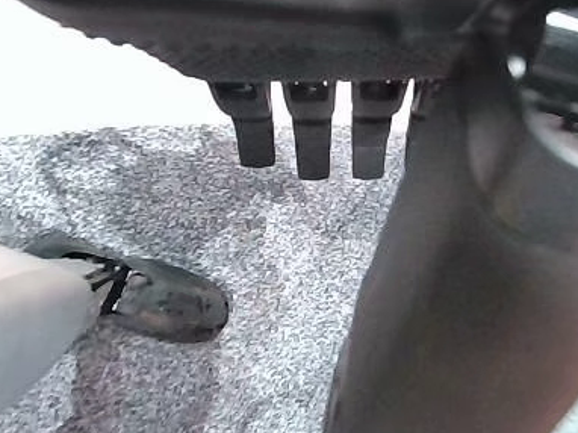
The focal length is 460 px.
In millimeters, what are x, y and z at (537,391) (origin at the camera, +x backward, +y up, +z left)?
(-56, -22, -32)

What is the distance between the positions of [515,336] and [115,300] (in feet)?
1.340

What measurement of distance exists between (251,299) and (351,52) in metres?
0.434

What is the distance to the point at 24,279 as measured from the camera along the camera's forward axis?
0.251m

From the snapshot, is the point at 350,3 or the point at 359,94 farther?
the point at 359,94

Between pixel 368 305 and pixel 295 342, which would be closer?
pixel 368 305

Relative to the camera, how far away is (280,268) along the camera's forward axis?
1.607 ft

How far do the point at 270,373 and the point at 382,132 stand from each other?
377 mm

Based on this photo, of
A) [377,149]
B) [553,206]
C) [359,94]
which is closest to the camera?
[553,206]

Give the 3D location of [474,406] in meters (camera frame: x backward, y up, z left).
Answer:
(-0.060, -0.026, -0.025)

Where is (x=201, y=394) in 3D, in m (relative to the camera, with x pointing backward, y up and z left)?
(-0.468, -0.171, 0.082)

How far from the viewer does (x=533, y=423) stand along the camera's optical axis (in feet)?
0.195

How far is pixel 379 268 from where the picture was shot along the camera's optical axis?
0.067m

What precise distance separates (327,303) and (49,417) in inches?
10.56

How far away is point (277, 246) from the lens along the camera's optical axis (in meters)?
0.490

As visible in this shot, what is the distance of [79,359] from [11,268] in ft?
0.754

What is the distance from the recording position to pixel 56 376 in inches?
17.53

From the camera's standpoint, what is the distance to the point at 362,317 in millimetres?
71

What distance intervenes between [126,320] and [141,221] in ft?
0.300

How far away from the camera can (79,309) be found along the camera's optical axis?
32.0 centimetres

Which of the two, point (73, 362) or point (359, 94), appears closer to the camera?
point (359, 94)

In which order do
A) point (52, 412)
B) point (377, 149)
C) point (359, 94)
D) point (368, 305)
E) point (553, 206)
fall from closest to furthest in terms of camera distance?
point (553, 206) < point (368, 305) < point (359, 94) < point (377, 149) < point (52, 412)

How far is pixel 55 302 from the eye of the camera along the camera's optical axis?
10.92 inches
